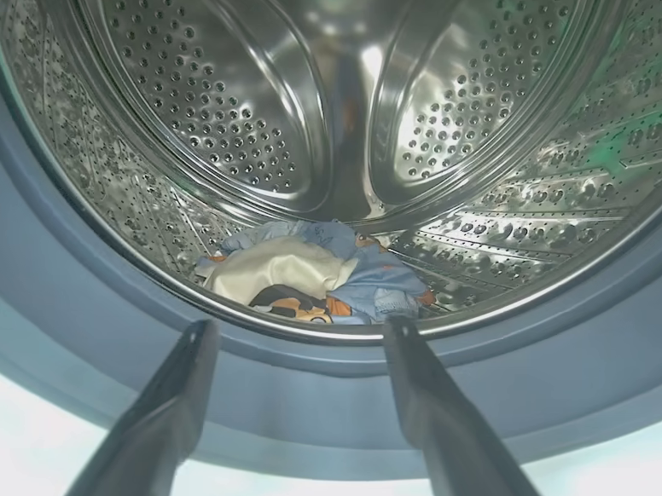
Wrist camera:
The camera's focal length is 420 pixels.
Check whether the grey seal at 23,299 lies at a greater depth than the steel drum at 362,85. Return a boolean. false
distance from camera to point 627,395 in inches? No need to be exact. Just the number. 7
Say the depth of point 160,340. I need it in inches. No need to be exact. Just the number. 7
What is the depth value of point 258,89 in inches? No need to be exact. Just the number. 16
The grey seal at 23,299 and point 258,89: distance in inches? No need to be exact. Just the number. 13
